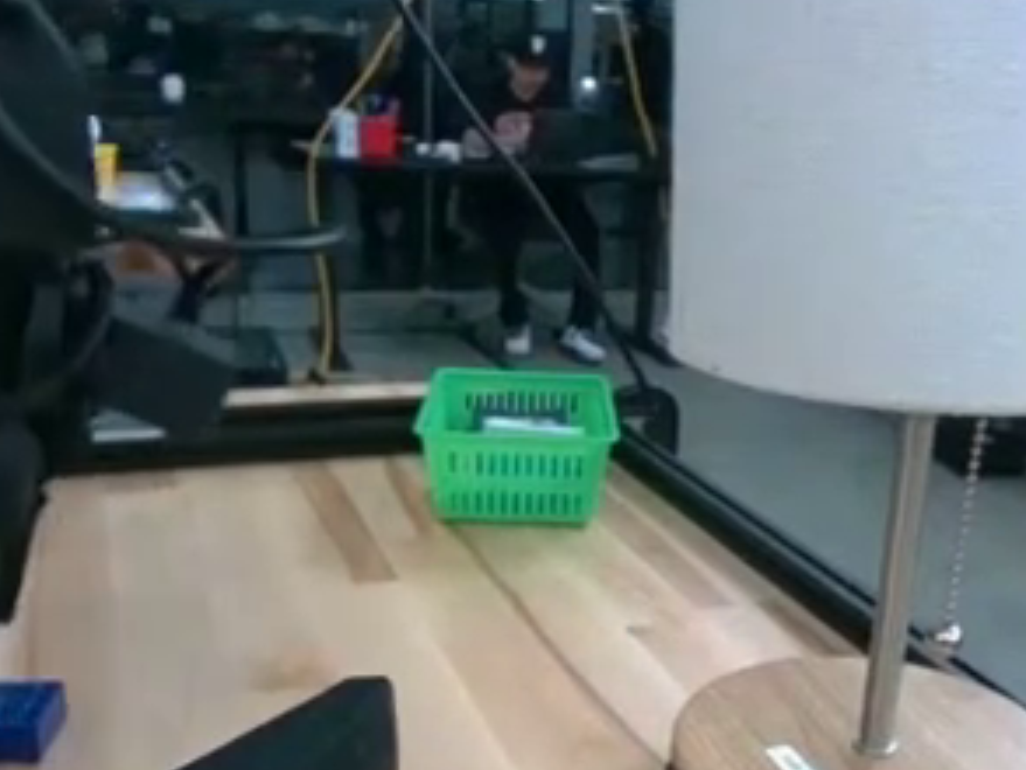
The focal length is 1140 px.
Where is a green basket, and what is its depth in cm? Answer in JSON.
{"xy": [516, 477], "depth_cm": 64.2}
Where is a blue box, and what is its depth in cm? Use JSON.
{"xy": [1, 719], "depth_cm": 40.0}
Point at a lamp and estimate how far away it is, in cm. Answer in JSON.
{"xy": [968, 89], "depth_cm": 25.1}
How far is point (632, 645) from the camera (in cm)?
52.8
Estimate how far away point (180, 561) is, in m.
0.575
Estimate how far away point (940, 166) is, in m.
0.257
